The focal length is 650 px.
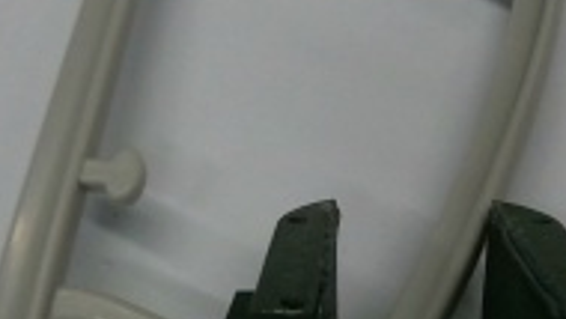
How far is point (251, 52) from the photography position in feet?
0.462

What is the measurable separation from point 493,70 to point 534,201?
0.101 ft

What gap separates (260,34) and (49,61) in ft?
0.147

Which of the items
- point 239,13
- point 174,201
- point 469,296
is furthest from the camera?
point 239,13

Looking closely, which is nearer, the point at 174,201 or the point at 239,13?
the point at 174,201

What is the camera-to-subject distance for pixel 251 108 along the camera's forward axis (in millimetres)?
134

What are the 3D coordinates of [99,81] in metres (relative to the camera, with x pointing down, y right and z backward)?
(-0.015, -0.035, -0.132)

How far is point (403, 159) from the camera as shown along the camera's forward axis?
0.124 meters

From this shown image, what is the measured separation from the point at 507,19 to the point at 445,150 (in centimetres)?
3.6

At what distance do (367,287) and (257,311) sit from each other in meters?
0.046

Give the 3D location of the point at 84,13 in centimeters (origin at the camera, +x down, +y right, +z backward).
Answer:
(-3.0, -4.1, -14.5)

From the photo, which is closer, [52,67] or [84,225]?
[84,225]

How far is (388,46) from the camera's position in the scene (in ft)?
0.453

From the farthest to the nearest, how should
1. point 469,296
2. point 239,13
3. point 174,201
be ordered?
point 239,13
point 174,201
point 469,296

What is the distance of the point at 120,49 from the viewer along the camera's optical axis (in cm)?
13.9

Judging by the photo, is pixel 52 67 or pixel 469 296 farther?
pixel 52 67

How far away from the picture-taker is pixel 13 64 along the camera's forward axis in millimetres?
146

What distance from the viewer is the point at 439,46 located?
137 mm

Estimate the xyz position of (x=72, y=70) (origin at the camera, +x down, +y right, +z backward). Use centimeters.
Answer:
(-1.7, -4.1, -13.5)

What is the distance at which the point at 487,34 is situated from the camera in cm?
13.7

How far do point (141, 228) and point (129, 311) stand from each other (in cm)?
1.9

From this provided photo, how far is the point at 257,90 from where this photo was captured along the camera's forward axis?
0.136 metres

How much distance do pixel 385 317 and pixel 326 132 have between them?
0.129 feet
